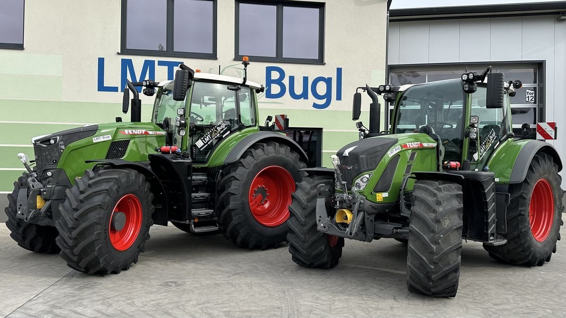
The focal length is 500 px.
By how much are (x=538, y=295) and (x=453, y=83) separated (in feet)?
8.33

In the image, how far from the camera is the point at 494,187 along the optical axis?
5402mm

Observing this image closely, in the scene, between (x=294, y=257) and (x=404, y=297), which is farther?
(x=294, y=257)

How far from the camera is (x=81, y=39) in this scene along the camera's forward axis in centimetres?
1041

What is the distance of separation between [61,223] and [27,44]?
21.8 ft

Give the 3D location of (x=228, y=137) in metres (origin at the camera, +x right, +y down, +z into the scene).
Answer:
(-0.79, -0.31, 7.27)

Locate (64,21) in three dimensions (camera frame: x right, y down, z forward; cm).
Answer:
(-455, -286, 1034)

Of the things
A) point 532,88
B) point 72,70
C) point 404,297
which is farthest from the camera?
point 532,88

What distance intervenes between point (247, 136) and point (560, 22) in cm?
921

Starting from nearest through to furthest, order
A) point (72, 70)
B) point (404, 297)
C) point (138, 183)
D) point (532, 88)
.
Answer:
point (404, 297) → point (138, 183) → point (72, 70) → point (532, 88)

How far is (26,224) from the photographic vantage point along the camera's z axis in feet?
20.8

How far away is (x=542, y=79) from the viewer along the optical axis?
1212cm

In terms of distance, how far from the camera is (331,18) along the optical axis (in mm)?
11352

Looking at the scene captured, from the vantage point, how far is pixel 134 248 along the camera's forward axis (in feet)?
18.9

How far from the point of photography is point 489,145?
615 centimetres

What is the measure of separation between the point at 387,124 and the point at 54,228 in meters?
7.97

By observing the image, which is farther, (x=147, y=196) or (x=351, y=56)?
(x=351, y=56)

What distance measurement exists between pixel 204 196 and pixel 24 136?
5.59m

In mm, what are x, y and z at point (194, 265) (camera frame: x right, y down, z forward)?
(-1092, 1316, 6125)

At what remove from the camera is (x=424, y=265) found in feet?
14.8

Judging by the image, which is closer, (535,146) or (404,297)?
(404,297)

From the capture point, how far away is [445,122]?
5.94 metres

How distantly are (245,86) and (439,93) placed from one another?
299cm
